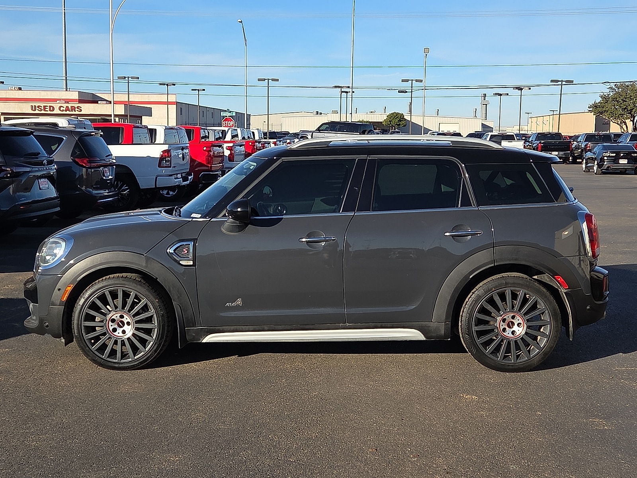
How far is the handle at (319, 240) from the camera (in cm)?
593.9
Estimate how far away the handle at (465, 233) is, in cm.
597.0
